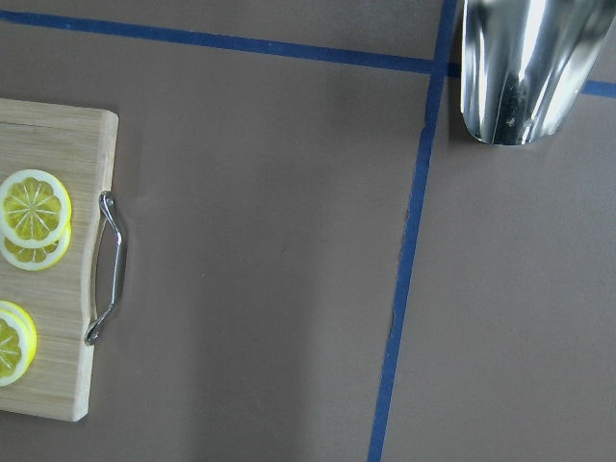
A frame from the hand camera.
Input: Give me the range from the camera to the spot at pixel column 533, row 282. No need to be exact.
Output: Approximately 323 mm
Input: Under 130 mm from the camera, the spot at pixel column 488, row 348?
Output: No
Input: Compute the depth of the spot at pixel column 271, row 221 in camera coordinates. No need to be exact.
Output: Approximately 337 mm
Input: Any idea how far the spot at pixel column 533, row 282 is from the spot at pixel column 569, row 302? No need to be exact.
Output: Approximately 29 mm
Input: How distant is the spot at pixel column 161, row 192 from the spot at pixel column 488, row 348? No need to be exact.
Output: Approximately 272 mm
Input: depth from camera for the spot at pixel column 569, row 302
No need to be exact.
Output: Approximately 321 mm
